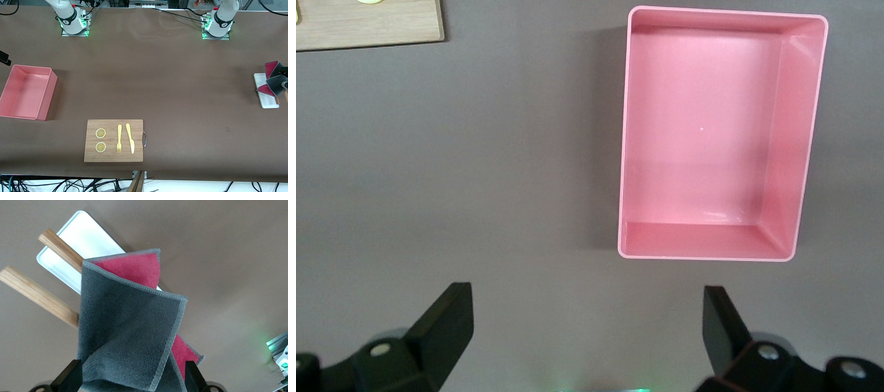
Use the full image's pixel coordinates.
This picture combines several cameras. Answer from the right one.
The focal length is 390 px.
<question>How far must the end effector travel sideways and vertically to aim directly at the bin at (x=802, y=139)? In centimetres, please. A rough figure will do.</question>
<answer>right: 25, up: 3</answer>
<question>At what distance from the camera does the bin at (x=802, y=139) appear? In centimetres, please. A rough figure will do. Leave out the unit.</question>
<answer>50</answer>
